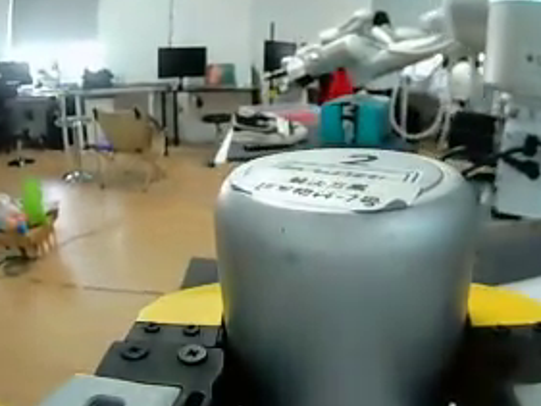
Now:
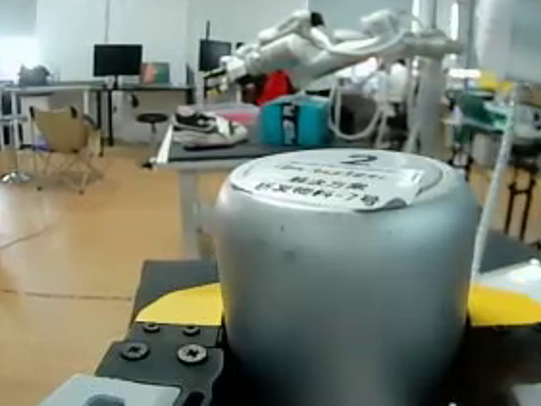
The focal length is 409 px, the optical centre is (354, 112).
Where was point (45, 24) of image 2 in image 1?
[108, 28]
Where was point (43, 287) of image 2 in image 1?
[101, 282]
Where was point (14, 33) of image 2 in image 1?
[78, 38]
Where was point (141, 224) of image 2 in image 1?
[203, 222]
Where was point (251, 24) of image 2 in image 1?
[315, 24]
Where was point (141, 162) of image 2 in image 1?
[205, 162]
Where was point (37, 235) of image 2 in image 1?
[98, 232]
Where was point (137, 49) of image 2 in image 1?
[202, 51]
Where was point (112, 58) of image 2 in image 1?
[177, 60]
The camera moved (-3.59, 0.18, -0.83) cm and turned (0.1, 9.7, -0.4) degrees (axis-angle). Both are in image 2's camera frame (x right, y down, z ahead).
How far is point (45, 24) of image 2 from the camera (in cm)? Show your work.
In image 1: (108, 28)
Lens distortion: too large to triangulate
Depth by eye ~ 382.9 cm
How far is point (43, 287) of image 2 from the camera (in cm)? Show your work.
In image 1: (101, 282)
Lens distortion: too large to triangulate
Depth by eye ~ 143.4 cm
